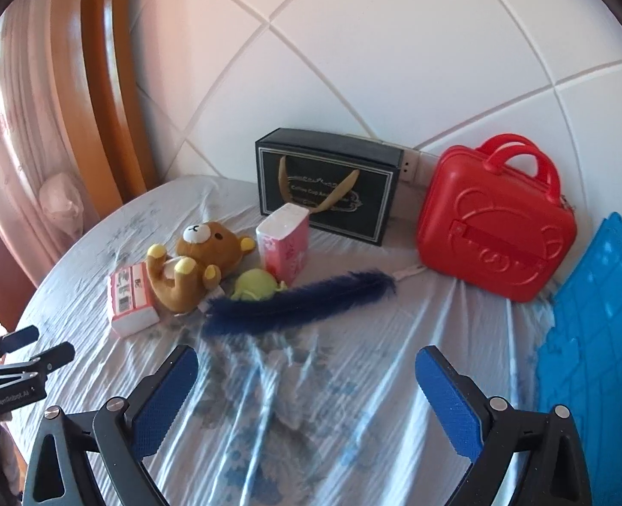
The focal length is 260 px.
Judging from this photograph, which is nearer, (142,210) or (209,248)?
(209,248)

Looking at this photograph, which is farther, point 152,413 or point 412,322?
point 412,322

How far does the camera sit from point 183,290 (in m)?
0.337

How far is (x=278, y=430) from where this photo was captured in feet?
0.921

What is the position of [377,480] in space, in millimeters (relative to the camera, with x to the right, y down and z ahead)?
(84, 278, 229)

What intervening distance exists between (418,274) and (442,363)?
42.0cm

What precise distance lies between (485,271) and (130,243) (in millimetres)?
745

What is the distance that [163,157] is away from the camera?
28.34 inches

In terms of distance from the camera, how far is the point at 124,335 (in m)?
0.347

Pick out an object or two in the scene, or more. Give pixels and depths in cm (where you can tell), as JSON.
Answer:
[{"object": "tiled wall", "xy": [398, 63], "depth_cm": 38.5}, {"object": "feather", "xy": [299, 305], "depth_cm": 40.1}, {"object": "black gift bag", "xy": [324, 183], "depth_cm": 47.6}, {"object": "red toy suitcase", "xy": [496, 230], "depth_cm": 35.4}, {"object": "blue plastic crate", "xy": [603, 342]}]

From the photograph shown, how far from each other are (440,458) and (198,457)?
1.047 feet

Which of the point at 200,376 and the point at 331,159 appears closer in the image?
the point at 200,376

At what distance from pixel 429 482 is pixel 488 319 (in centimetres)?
30.9

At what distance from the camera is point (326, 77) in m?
0.453

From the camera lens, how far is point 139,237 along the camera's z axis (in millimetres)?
528

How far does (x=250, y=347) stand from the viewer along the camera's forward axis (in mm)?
361

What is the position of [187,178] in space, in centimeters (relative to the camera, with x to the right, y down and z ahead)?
(-36.9, -22.9, 71.3)

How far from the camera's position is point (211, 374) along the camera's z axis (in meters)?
0.327
